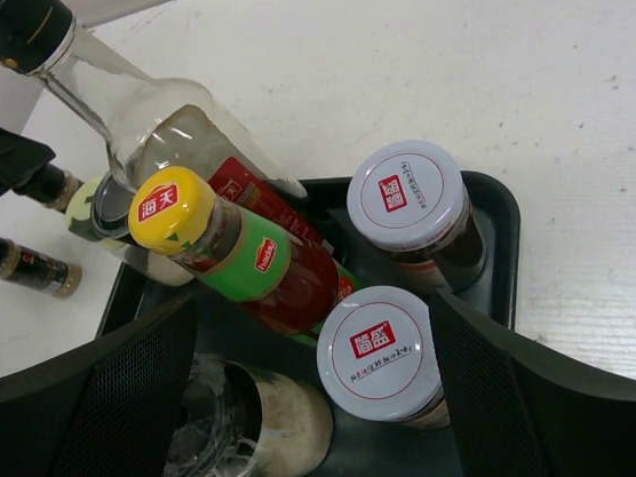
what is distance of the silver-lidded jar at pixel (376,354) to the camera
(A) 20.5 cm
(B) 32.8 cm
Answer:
(A)
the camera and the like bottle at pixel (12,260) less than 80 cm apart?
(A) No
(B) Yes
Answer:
(B)
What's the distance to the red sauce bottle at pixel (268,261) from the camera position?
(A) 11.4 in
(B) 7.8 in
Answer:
(B)
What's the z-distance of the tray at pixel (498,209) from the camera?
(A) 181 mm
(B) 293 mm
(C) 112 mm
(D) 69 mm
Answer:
(B)
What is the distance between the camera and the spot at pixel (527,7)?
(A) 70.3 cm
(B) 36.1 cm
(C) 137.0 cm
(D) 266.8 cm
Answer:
(B)
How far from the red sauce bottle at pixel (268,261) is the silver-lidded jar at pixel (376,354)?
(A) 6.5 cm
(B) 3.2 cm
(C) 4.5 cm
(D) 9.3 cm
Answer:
(A)
